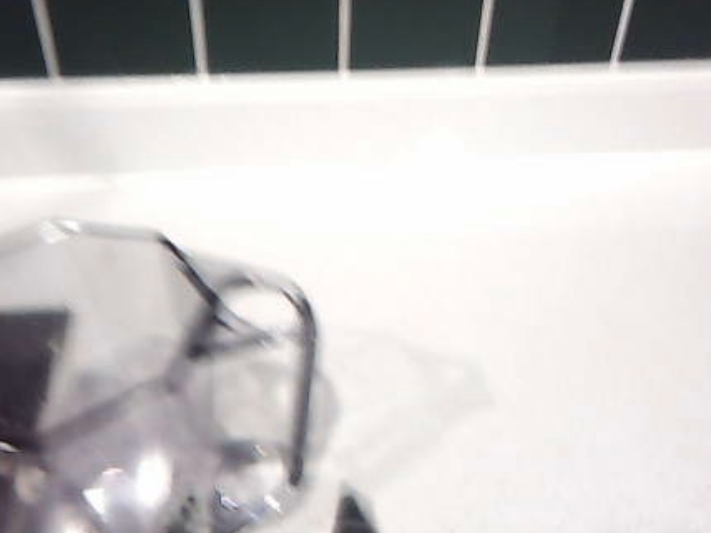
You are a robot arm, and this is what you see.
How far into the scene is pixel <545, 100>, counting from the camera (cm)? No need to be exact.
42 centimeters.
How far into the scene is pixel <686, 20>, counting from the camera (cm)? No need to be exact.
42 centimeters.
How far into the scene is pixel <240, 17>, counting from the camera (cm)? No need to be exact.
39 centimeters.
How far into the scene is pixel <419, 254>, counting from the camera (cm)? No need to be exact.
38 centimeters.
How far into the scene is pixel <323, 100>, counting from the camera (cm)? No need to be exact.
41 centimeters.
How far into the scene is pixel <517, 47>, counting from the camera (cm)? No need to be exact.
41 centimeters.
